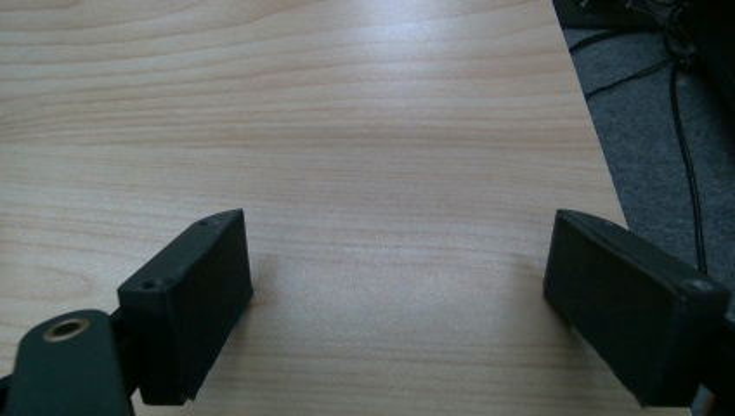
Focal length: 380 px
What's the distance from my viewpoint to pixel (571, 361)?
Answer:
Depth: 93 millimeters.
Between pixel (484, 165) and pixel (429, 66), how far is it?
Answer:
Straight line: 48 millimeters.
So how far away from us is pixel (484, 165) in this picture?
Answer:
It's about 121 millimeters away.
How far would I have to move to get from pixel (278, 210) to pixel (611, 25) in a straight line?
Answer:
It comes to 1338 millimeters.
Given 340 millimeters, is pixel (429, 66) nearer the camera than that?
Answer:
yes
